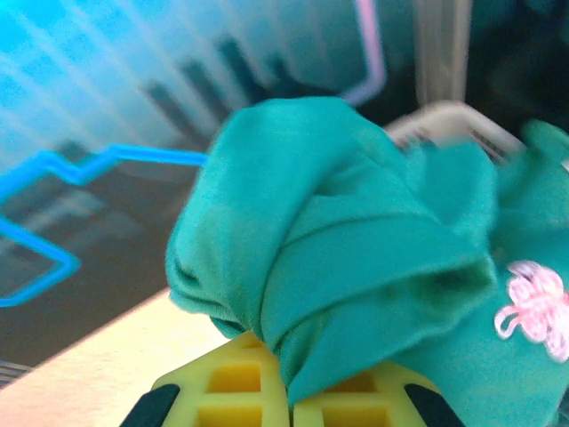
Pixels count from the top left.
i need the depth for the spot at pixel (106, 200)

The spot at pixel (106, 200) sits about 42.0 cm away.

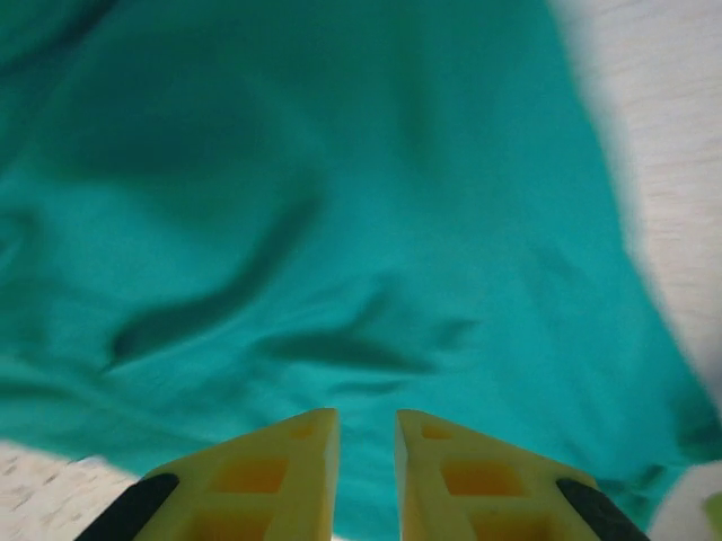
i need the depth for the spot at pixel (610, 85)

The spot at pixel (610, 85) sits about 16.2 cm away.

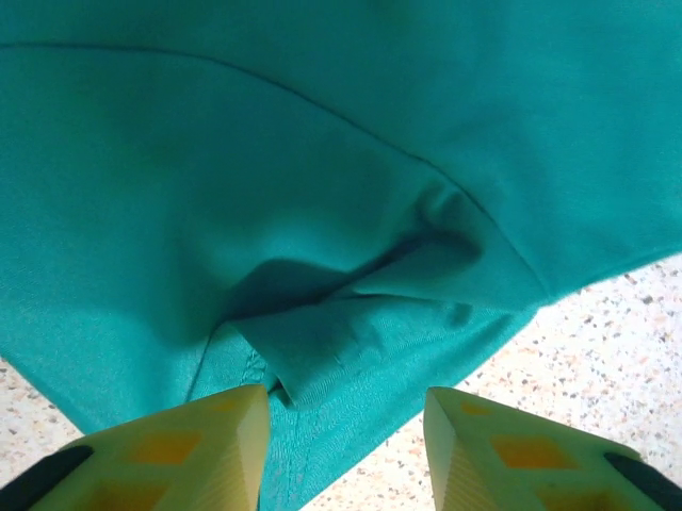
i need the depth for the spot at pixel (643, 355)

The spot at pixel (643, 355) sits about 16.0 cm away.

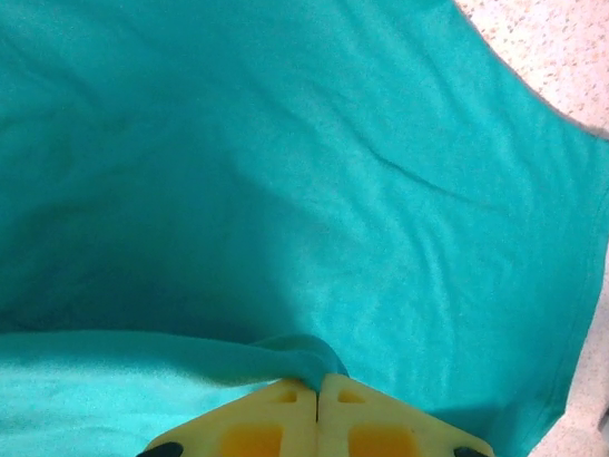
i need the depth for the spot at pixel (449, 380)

The spot at pixel (449, 380) sits about 34.2 cm away.

